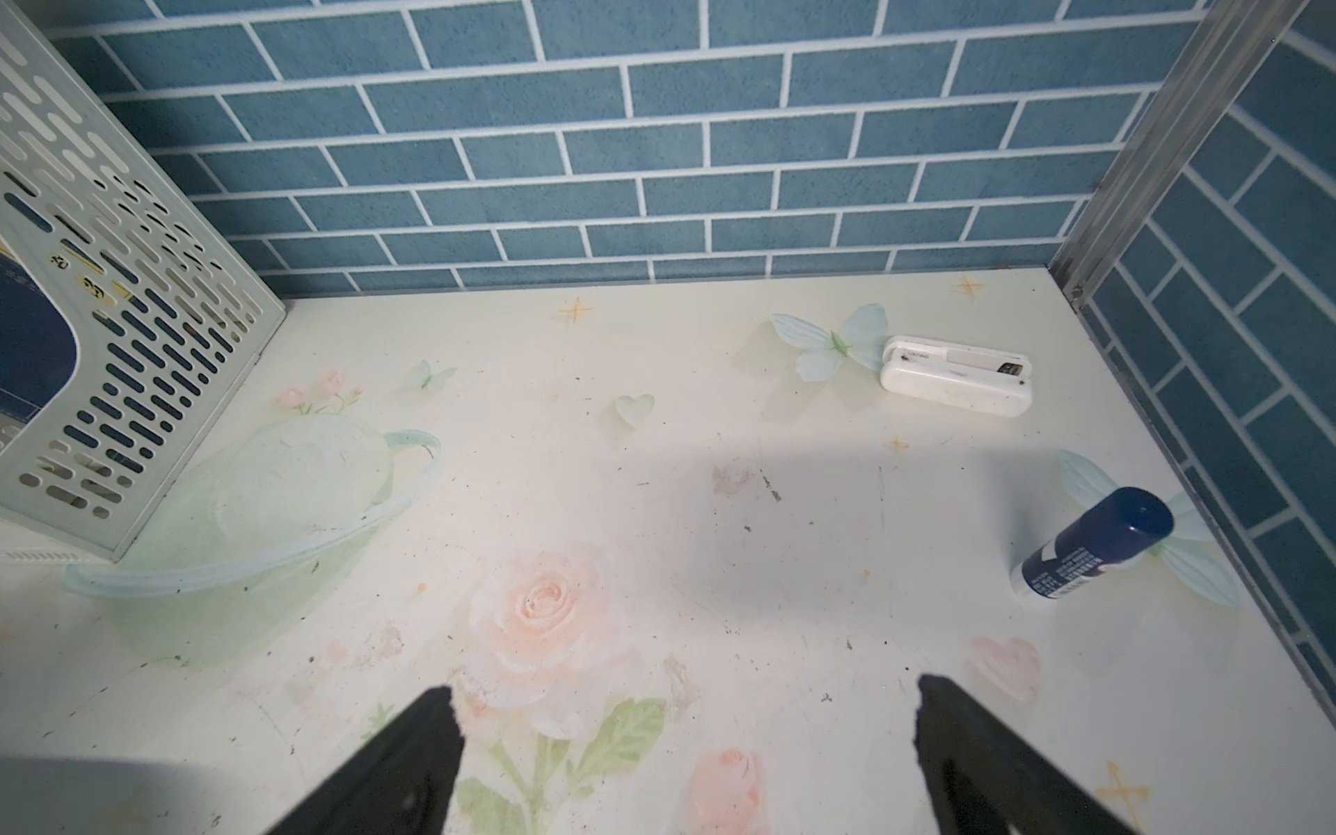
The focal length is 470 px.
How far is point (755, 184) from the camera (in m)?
0.440
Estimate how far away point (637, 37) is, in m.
0.357
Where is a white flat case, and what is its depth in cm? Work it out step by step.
Location: (954, 376)
Endpoints: (952, 406), (963, 344)
Apparent span = √((963 − 952)² + (406 − 344)²) = 63 px
Actual span ≈ 4.7 cm
Depth = focal length × actual span / apparent span = 470 × 4.7 / 63 = 35.1 cm
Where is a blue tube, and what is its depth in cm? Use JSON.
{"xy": [1091, 547], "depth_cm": 23.9}
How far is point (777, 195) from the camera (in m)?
0.447
